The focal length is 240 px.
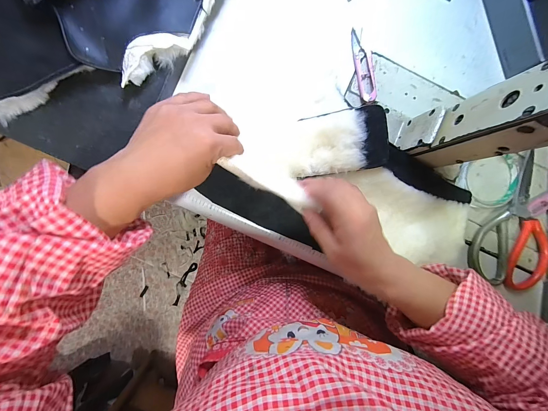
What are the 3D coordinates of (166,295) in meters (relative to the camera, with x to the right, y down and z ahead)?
(-0.456, 0.381, 1.037)

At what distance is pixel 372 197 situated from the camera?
0.305 m

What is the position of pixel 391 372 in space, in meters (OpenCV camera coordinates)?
(0.090, 0.128, 0.187)

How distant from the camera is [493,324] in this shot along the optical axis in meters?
0.223

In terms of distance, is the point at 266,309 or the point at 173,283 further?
the point at 173,283

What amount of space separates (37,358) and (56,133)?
0.223 meters

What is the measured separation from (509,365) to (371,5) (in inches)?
16.77

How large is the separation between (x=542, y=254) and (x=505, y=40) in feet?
0.979

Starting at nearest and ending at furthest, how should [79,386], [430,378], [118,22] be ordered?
[430,378]
[118,22]
[79,386]

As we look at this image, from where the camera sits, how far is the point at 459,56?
33.6 cm

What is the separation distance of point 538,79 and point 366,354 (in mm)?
240

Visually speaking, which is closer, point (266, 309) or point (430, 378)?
point (430, 378)

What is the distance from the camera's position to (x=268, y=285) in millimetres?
374

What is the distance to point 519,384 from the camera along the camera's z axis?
217 millimetres

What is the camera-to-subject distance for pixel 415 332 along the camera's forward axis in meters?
0.247

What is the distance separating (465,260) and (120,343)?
126.2 cm

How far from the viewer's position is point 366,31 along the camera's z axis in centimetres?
32.2

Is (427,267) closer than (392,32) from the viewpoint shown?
Yes

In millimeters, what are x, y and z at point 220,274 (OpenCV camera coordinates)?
(-95, 122, 431)

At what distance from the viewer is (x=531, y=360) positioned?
214 mm

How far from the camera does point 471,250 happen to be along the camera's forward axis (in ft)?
1.099

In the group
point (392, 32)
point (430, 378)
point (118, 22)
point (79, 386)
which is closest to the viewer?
point (430, 378)
